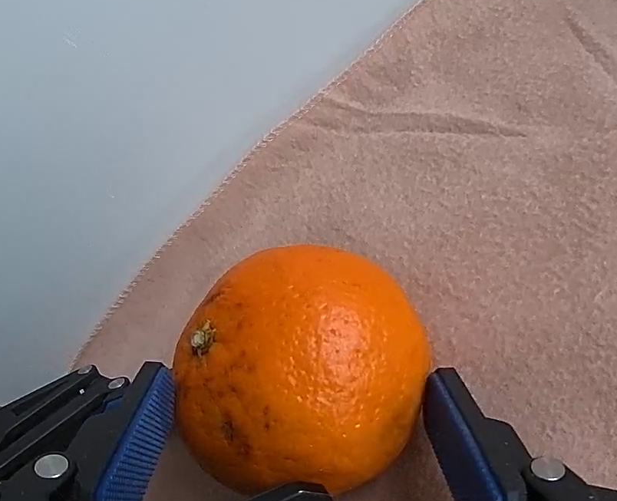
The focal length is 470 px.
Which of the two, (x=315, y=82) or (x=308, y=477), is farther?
(x=315, y=82)

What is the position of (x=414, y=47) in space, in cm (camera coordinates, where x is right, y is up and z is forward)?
(4.8, 9.1, 19.5)

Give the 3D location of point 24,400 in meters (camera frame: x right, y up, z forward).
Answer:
(-0.113, -0.060, 0.157)

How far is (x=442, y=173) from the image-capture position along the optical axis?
0.16 metres

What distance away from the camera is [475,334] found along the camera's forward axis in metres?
0.13

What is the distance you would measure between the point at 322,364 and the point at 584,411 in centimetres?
7.0

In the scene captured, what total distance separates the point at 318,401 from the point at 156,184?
13.6cm

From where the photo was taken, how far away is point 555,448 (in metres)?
0.10

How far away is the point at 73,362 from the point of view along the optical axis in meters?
0.23

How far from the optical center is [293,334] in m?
0.10

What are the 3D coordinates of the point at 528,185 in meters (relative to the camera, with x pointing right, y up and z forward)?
(0.071, 0.021, 0.141)

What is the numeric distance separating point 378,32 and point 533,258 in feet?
0.44

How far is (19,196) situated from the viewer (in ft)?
0.55

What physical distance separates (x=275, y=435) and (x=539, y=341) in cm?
7.5

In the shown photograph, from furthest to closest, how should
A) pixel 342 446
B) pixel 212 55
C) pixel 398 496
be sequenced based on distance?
pixel 212 55 → pixel 398 496 → pixel 342 446

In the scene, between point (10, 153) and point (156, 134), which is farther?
point (156, 134)

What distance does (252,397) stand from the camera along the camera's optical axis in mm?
99

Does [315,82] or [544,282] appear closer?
[544,282]

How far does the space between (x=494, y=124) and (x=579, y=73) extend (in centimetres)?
4.1

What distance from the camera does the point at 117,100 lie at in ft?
0.55

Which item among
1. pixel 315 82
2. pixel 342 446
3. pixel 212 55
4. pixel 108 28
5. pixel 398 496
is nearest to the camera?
pixel 342 446

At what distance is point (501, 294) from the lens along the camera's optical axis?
0.425 ft

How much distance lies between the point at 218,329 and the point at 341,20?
0.15 m
